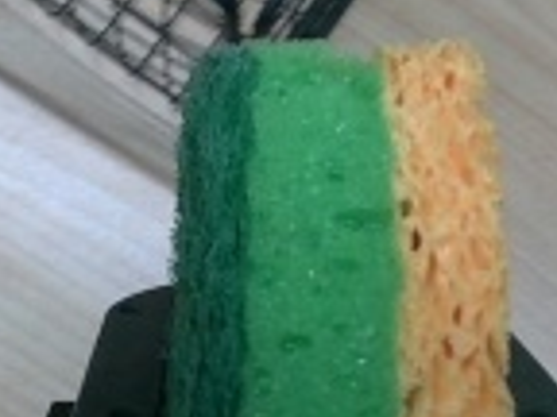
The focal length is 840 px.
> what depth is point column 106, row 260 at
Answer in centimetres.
That's 21.1 centimetres.
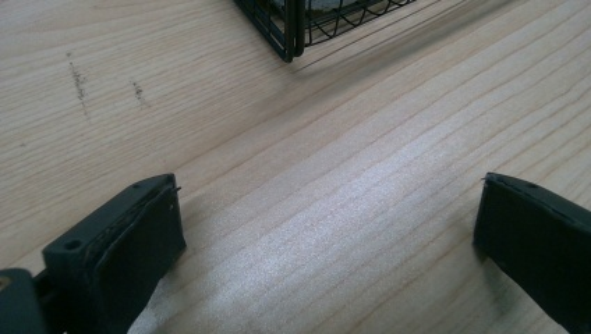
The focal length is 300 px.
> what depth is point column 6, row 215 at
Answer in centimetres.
That's 10.5 centimetres.
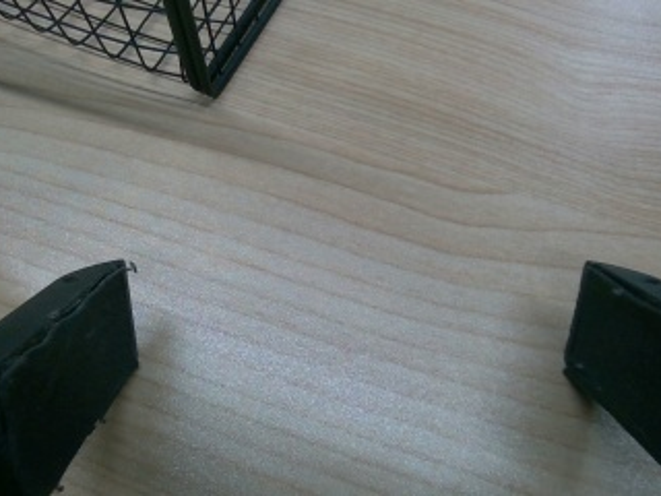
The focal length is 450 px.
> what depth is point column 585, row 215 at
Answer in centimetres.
That's 11.4 centimetres.
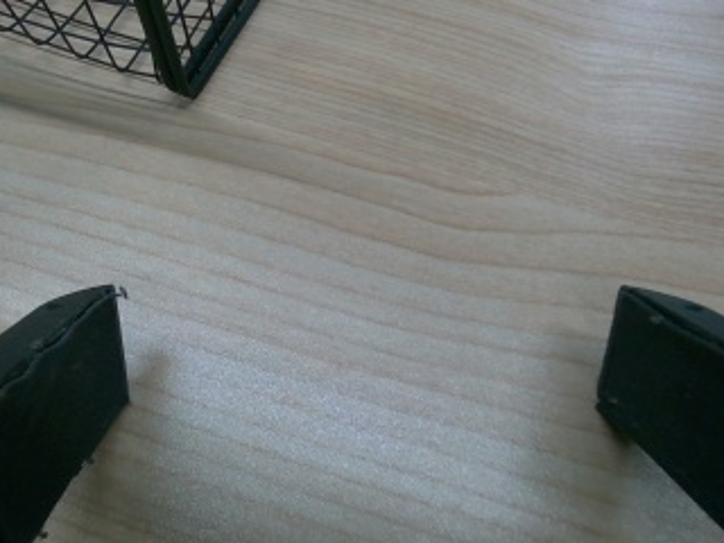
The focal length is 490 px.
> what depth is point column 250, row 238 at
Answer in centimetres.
That's 11.0 centimetres.
